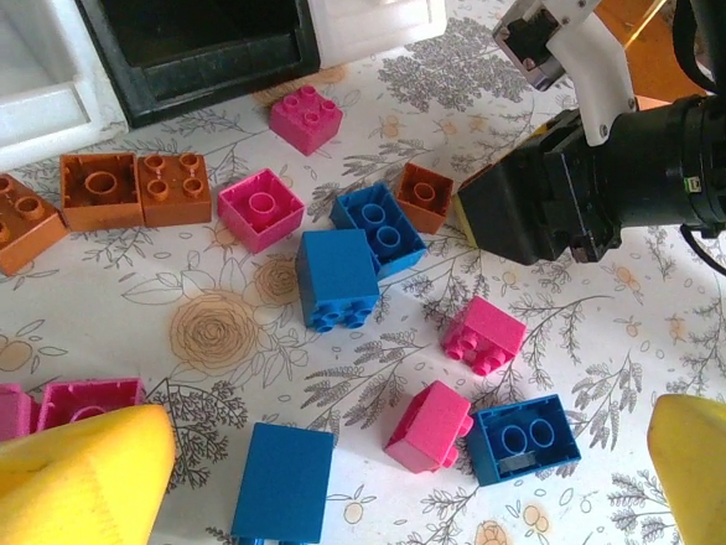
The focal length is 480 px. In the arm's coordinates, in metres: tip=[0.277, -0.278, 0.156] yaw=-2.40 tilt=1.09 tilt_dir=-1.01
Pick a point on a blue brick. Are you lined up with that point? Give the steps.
Blue brick: pixel (516, 440)
Going straight down, the gripper lands at: (319, 499)
Gap right in the image ≈ 0.093 m
Gap up in the image ≈ 0.030 m
Image right, in the arm's axes = (cos(yaw), sin(yaw)) = (cos(-2.40), sin(-2.40)) = (-0.737, -0.675)
Image up, in the arm's axes = (-sin(yaw), cos(yaw)) = (0.675, -0.737)
Move = gap right × image right + gap up × image up = 0.093 × (-0.737, -0.675) + 0.030 × (0.675, -0.737) = (-0.048, -0.085) m
Goal = tip + move = (0.277, -0.278) + (-0.048, -0.085) = (0.229, -0.363) m
Length of the move = √((-0.048)² + (-0.085)²) = 0.098 m
Lined up (within 0.02 m)? 0.098 ≥ 0.02, so no
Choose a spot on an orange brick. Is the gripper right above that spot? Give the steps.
Orange brick: pixel (31, 226)
Going straight down, the gripper lands at: (319, 499)
Gap right in the image ≈ -0.134 m
Gap up in the image ≈ 0.102 m
Image right, in the arm's axes = (cos(yaw), sin(yaw)) = (cos(-2.40), sin(-2.40)) = (-0.737, -0.675)
Image up, in the arm's axes = (-sin(yaw), cos(yaw)) = (0.675, -0.737)
Move = gap right × image right + gap up × image up = -0.134 × (-0.737, -0.675) + 0.102 × (0.675, -0.737) = (0.168, 0.015) m
Goal = tip + move = (0.277, -0.278) + (0.168, 0.015) = (0.445, -0.263) m
Length of the move = √(0.168² + 0.015²) = 0.169 m
Lined up (within 0.02 m)? 0.169 ≥ 0.02, so no
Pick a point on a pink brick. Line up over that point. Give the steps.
Pink brick: pixel (436, 420)
Going straight down, the gripper lands at: (319, 499)
Gap right in the image ≈ 0.047 m
Gap up in the image ≈ 0.033 m
Image right, in the arm's axes = (cos(yaw), sin(yaw)) = (cos(-2.40), sin(-2.40)) = (-0.737, -0.675)
Image up, in the arm's axes = (-sin(yaw), cos(yaw)) = (0.675, -0.737)
Move = gap right × image right + gap up × image up = 0.047 × (-0.737, -0.675) + 0.033 × (0.675, -0.737) = (-0.012, -0.056) m
Goal = tip + move = (0.277, -0.278) + (-0.012, -0.056) = (0.265, -0.334) m
Length of the move = √((-0.012)² + (-0.056)²) = 0.057 m
Lined up already (within 0.02 m)? 0.057 ≥ 0.02, so no
